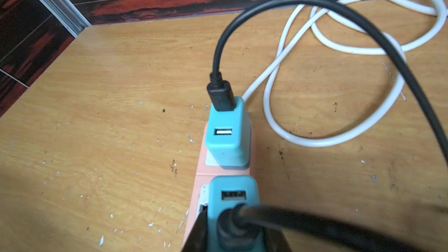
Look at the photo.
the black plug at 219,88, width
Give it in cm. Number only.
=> 1.5
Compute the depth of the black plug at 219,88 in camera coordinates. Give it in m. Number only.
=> 0.117
